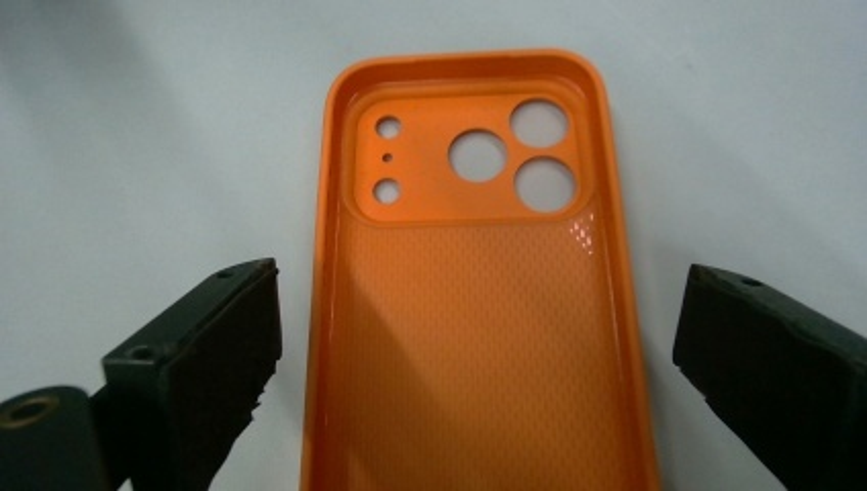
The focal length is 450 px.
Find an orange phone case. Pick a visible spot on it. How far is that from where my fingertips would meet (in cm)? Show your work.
Where the fingertips would meet: at (468, 271), depth ≈ 11.2 cm
Orange phone case: at (475, 307), depth ≈ 11.4 cm
Forward = object depth − fingertip depth = 11.4 − 11.2 = 0.2 cm
Right of the fingertips ≈ 0.2 cm
Down from the fingertips ≈ 0.9 cm
Distance = √(forward² + right² + down²) = √(0.2² + 0.2² + 0.9²) = 0.9 cm
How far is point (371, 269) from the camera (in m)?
0.119
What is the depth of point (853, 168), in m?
0.121
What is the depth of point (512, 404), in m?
0.106
